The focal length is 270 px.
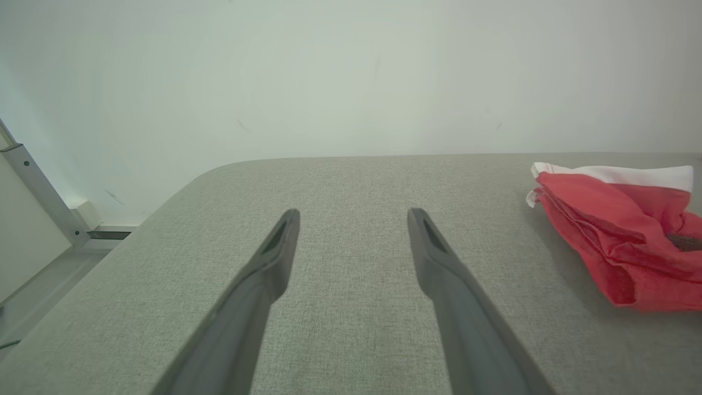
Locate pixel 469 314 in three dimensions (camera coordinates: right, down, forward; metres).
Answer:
(0.030, 0.030, 0.067)

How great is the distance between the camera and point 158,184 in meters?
0.741

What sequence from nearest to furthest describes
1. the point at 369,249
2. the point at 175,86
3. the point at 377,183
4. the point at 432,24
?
the point at 369,249 < the point at 377,183 < the point at 432,24 < the point at 175,86

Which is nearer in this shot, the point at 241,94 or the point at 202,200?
the point at 202,200

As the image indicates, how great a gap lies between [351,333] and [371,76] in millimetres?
514

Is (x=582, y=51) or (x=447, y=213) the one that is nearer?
(x=447, y=213)

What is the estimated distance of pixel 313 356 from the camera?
0.186 meters

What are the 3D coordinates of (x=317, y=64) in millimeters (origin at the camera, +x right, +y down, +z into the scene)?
(-70, -275, 564)

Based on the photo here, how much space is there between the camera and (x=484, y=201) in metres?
0.312

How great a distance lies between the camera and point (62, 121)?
0.675 m

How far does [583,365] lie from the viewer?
16.6 cm

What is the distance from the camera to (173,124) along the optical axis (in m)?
0.651

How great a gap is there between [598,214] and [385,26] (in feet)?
1.583

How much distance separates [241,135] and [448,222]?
0.549 meters

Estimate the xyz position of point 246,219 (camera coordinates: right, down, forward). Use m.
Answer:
(-0.127, 0.026, 0.325)

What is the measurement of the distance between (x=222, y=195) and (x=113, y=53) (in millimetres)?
513

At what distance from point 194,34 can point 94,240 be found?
70.3 centimetres

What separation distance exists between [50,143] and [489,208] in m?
1.094

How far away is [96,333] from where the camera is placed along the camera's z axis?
0.694 ft

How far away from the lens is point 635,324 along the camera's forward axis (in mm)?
183

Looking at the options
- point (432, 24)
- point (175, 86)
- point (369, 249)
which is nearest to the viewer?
point (369, 249)

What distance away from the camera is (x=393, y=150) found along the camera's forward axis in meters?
0.644

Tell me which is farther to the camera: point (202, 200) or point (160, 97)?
point (160, 97)
